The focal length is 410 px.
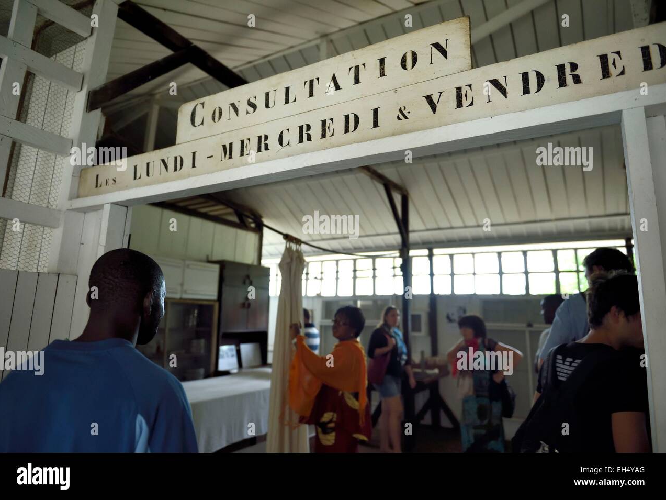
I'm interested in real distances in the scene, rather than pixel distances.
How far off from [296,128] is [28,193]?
5.15 feet

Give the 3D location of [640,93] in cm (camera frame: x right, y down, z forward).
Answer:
(76, -39, 102)

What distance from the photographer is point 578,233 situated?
7.17 metres

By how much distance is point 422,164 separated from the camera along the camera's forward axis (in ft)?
22.6

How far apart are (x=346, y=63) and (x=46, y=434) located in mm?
1445

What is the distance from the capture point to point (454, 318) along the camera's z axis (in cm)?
767

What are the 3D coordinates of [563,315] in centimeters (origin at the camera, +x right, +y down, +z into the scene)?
(129, 37, 231)

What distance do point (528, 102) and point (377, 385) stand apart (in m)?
4.30

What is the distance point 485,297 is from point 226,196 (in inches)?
214

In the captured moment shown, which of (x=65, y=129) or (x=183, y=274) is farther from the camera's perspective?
(x=183, y=274)

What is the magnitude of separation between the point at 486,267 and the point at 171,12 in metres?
7.01

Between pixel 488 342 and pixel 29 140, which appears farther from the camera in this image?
pixel 488 342

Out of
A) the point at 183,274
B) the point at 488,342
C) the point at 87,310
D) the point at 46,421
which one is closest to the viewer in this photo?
the point at 46,421

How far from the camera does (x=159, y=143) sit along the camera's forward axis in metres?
7.91

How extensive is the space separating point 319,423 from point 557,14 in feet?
15.9

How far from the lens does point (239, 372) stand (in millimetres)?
6281

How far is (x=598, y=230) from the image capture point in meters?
6.97

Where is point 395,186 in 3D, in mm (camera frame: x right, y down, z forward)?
(1098, -1117, 7229)

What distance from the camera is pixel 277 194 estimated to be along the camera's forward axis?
330 inches

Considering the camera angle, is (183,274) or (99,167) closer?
(99,167)

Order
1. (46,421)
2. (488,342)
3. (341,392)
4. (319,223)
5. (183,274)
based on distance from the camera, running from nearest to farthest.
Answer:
(46,421) < (341,392) < (488,342) < (183,274) < (319,223)

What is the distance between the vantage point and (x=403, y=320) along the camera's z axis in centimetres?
681

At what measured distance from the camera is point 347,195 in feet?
25.9
